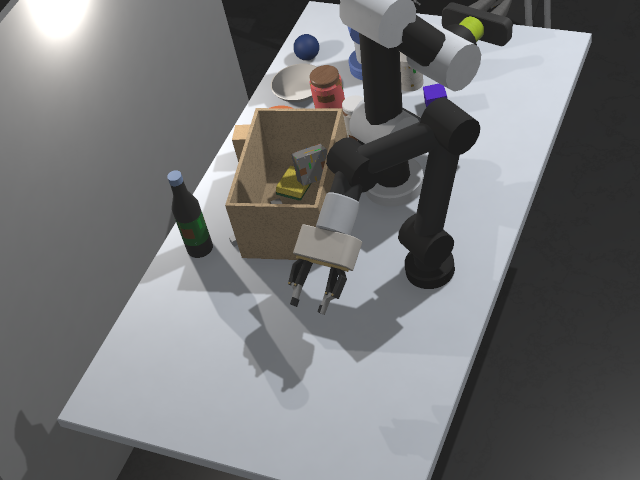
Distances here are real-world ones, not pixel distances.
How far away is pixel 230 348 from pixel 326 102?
675mm

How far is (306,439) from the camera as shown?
2.266 m

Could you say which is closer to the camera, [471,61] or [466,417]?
[471,61]

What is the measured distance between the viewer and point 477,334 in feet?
7.762

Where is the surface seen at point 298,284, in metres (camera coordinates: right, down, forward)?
(-0.042, 0.088, 2.333)

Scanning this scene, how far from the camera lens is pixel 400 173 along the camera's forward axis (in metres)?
2.600

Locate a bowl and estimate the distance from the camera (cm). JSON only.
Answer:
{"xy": [293, 83], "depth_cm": 296.5}

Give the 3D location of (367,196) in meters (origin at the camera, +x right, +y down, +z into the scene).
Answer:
(0.107, -0.098, 2.660)

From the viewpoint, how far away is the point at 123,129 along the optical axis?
296.9 cm

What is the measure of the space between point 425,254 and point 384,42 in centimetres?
42.8

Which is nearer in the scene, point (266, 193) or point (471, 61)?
point (471, 61)

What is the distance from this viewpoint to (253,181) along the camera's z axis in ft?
8.676

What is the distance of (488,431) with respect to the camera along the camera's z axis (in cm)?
317.2

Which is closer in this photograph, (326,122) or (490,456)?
(326,122)

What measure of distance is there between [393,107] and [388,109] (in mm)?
11

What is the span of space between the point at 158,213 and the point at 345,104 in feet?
2.400

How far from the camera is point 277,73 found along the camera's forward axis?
295.2cm

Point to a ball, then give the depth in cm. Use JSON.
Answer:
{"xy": [306, 47], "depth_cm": 297.2}

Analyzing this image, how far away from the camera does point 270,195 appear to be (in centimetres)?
271.6
